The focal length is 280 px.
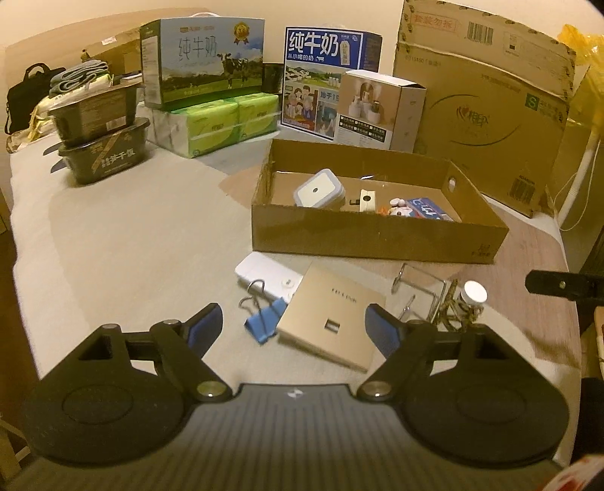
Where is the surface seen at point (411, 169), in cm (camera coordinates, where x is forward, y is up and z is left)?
(47.2, 12.8, -21.2)

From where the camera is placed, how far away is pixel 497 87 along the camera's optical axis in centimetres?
38.3

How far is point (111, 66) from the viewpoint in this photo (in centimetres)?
89.7

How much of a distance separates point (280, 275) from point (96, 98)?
1.487 ft

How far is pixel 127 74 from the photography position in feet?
3.116

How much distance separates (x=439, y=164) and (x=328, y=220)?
31.0 cm

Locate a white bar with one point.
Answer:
(261,278)

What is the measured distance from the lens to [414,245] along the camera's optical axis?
0.313 m

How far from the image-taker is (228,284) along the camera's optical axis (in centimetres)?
28.5

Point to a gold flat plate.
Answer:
(332, 314)

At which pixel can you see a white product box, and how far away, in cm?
(378,110), 46.0 cm

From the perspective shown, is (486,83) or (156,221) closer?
(156,221)

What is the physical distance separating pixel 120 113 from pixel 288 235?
0.422 m

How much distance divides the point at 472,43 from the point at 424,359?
1.990 feet

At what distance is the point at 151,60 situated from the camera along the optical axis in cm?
43.5

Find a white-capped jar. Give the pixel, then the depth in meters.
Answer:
(474, 295), 0.250 meters

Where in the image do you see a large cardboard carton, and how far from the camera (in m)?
[487,110], 0.422 m

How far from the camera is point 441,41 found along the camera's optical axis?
0.411 metres

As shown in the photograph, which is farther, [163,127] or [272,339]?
[163,127]

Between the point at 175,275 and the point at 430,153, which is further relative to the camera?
the point at 430,153

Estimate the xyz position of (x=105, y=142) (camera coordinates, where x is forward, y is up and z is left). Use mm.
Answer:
(417, 181, 354)

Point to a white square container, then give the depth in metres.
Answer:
(319, 189), 0.365 metres

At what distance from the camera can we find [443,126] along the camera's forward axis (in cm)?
50.5
